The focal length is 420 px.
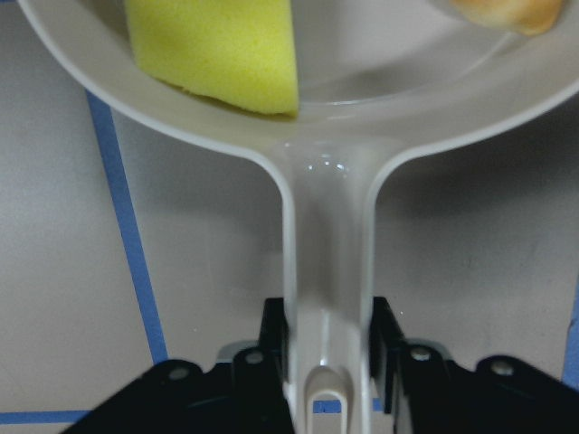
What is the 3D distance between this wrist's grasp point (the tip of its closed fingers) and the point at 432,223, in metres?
0.087

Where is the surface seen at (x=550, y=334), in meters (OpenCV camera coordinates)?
(0.142, 0.066, 0.235)

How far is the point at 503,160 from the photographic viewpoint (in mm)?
203

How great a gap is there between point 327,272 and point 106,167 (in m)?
0.123

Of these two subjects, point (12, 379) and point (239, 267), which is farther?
point (12, 379)

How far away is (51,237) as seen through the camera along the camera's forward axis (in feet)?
0.722

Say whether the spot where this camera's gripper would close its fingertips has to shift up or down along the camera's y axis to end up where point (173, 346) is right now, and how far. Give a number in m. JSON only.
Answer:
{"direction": "down", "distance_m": 0.036}

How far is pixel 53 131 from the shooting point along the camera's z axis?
0.660ft

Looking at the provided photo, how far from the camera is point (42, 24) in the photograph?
0.467 ft

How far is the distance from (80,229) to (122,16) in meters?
0.107

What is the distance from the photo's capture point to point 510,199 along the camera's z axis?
0.209m

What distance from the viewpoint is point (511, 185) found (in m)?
0.207

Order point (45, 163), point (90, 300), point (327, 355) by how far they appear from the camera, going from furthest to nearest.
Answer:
point (90, 300) → point (45, 163) → point (327, 355)

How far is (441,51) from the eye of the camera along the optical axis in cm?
18.4

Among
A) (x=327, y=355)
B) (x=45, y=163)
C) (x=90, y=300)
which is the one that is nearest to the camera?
(x=327, y=355)

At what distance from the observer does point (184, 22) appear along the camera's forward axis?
158 mm

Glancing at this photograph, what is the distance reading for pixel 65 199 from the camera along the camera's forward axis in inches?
8.38

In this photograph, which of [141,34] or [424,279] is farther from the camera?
[424,279]

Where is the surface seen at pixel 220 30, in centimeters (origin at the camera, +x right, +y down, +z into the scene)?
(-2.9, -7.0, 15.9)

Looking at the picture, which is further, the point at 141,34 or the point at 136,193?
the point at 136,193

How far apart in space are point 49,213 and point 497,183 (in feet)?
0.738

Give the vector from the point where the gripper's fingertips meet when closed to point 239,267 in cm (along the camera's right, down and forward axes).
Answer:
(-4.2, -1.1, 6.5)

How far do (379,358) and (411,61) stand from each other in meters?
0.127

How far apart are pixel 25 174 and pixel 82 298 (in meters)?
0.072

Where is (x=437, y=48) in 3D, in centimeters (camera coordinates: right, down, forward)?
(6.1, -7.3, 18.4)

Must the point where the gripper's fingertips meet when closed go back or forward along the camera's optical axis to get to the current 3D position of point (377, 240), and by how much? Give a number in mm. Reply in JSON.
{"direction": "forward", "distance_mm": 59}

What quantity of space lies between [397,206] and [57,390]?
0.228 meters
